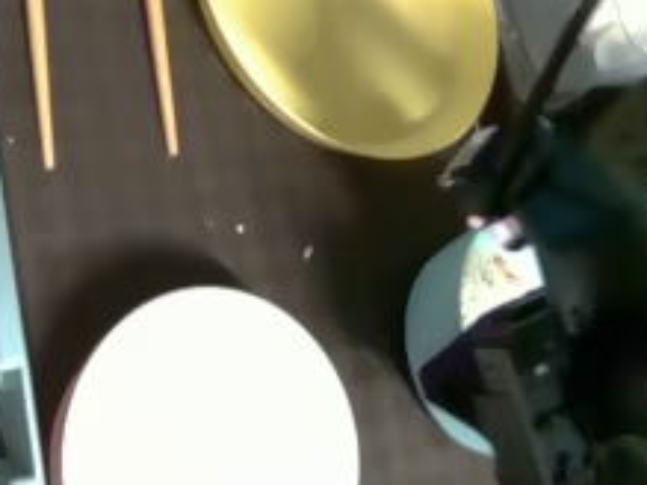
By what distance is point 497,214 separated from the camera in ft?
1.165

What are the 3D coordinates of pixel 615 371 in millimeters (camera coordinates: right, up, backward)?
(92, -40, -331)

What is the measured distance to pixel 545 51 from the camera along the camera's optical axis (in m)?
0.559

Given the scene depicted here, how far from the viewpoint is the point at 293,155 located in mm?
452

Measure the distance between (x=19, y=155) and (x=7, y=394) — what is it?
0.137 metres

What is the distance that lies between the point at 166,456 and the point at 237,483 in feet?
0.103

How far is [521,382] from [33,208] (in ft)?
0.624

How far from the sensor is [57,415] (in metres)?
0.356

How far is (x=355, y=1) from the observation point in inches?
19.43

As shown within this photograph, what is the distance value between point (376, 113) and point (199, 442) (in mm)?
188

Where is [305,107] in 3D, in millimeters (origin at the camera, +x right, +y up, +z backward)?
(-10, 64, -453)

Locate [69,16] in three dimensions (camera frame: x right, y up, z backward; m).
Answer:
(-0.109, 0.097, -0.394)

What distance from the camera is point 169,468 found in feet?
1.243

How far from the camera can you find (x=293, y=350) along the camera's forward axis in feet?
1.237

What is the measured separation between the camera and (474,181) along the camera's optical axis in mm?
358

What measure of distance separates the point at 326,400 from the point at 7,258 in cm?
15.9

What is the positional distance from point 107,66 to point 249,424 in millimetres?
160

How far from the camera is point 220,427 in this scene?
1.273 ft
